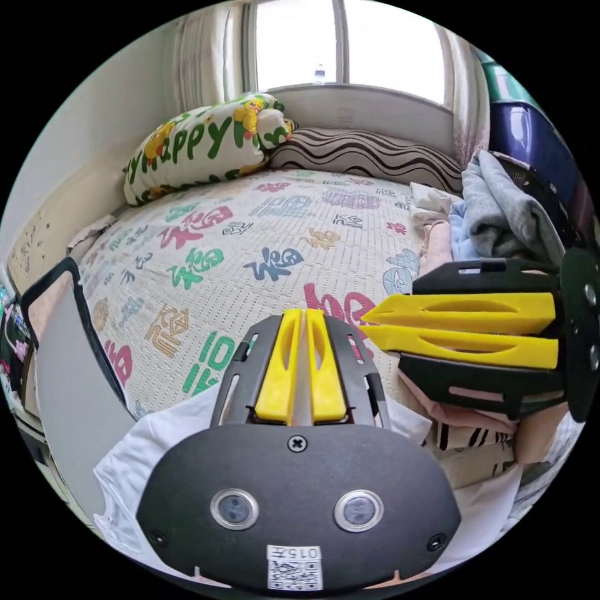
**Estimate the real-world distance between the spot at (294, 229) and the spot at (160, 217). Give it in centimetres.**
~60.4 cm

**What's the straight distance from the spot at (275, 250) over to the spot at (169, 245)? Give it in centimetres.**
~29.7 cm

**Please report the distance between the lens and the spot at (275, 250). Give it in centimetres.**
~31.1 cm

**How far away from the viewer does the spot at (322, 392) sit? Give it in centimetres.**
~6.9 cm

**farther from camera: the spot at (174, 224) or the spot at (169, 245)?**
The spot at (174, 224)

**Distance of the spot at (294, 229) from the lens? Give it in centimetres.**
~35.4 cm

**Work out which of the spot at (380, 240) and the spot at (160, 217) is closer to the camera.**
The spot at (380, 240)

